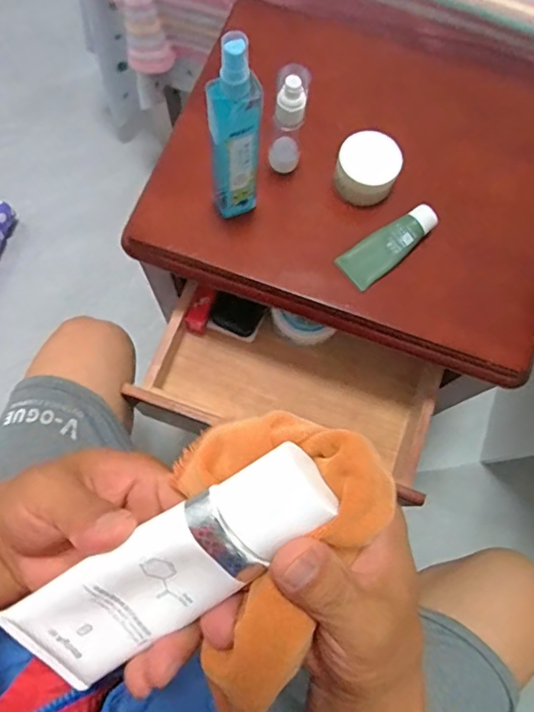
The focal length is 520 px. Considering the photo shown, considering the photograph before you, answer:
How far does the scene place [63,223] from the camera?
1.119 m

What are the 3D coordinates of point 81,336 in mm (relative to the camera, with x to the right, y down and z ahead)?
(-214, -22, 599)

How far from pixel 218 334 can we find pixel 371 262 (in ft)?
0.801

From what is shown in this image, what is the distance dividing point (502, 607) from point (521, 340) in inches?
10.33

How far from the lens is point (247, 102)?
42.2cm

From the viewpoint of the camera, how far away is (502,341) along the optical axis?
54.0cm

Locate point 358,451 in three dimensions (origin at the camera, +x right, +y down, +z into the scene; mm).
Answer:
(39, 40, 220)

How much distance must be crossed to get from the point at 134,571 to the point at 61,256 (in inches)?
39.29

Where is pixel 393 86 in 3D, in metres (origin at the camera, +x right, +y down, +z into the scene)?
(0.149, -0.318, 0.614)

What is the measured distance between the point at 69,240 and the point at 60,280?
0.089 meters

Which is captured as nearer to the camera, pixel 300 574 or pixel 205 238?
pixel 300 574

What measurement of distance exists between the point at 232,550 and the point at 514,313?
0.446 m

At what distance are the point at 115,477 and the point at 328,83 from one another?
1.713ft

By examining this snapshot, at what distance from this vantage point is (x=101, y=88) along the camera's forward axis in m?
1.158

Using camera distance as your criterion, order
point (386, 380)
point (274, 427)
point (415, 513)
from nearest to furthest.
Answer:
1. point (274, 427)
2. point (386, 380)
3. point (415, 513)

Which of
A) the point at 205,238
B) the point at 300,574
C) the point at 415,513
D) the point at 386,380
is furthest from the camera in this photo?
the point at 415,513

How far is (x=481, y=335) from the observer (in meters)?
0.539

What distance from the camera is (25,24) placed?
1.266 metres

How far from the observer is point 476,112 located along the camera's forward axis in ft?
2.017

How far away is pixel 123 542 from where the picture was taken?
235mm

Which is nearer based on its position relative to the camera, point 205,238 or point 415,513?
point 205,238

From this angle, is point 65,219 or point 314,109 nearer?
point 314,109

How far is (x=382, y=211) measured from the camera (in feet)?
1.901
